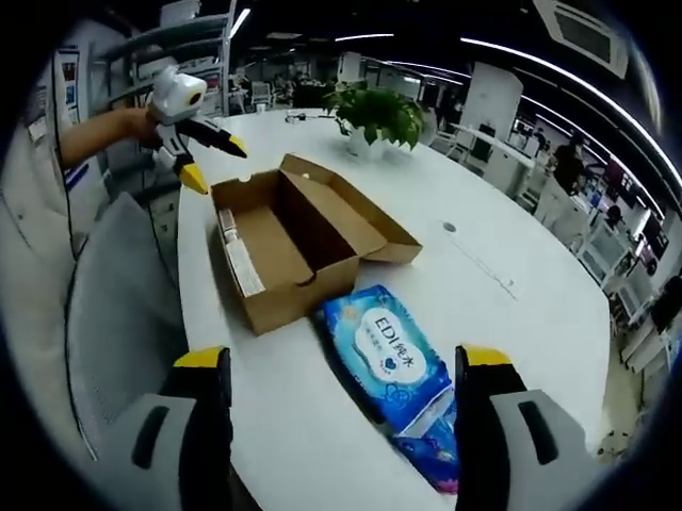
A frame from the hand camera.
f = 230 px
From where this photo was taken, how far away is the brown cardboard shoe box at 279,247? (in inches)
Looks like 15.7 in.
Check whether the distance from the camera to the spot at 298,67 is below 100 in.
nope
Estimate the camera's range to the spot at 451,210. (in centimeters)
That's 59.4 cm.
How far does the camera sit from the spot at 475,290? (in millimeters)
Looks like 381 mm.
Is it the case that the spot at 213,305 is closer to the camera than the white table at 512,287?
yep
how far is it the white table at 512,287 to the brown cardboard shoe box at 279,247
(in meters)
That's roughly 0.502 m.
